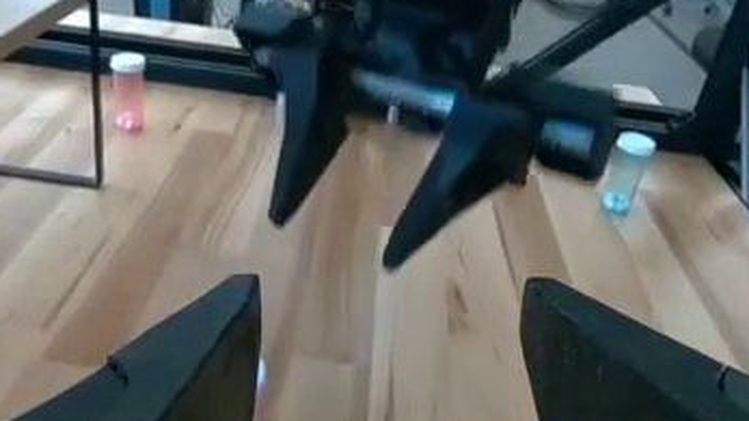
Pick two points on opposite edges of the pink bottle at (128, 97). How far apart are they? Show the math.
Real size: about 6.5 cm
Endpoints: (128, 52), (128, 130)
Apparent size = 130 - 52 = 78 px
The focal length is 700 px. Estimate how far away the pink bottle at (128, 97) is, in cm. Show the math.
Distance = focal length * real size / apparent size = 700 * 6.5 / 78 = 58.3 cm
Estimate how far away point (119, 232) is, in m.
0.464
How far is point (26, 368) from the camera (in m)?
0.355
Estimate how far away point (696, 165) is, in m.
0.658
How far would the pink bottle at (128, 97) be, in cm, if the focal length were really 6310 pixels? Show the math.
Distance = focal length * real size / apparent size = 6310 * 6.5 / 78 = 525.8 cm
